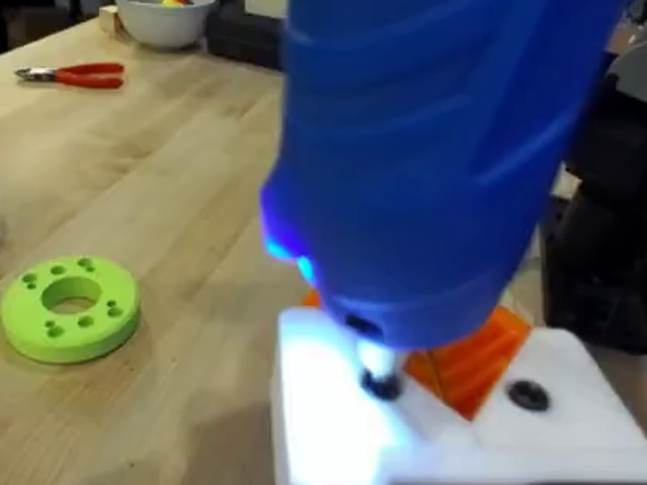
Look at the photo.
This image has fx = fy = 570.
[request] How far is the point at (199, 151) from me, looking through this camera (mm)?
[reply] Roughly 590 millimetres.
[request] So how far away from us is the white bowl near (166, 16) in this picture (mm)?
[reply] Its depth is about 770 millimetres.
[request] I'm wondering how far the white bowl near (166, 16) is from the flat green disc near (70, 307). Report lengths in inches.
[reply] It's about 21.0 inches.
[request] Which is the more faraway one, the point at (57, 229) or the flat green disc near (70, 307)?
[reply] The point at (57, 229) is the more distant one.
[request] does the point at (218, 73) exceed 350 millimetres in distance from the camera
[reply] yep
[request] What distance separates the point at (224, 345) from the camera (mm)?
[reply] I'd say 378 millimetres.
